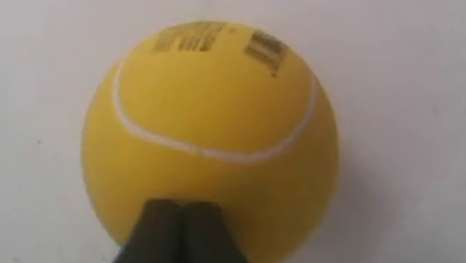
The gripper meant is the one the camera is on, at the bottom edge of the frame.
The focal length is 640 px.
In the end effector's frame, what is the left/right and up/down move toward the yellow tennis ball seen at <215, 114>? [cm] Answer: right: 0.7 cm / up: 2.4 cm
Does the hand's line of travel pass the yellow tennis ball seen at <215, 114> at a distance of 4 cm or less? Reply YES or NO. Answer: YES
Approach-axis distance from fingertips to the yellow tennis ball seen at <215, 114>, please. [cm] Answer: roughly 0.9 cm
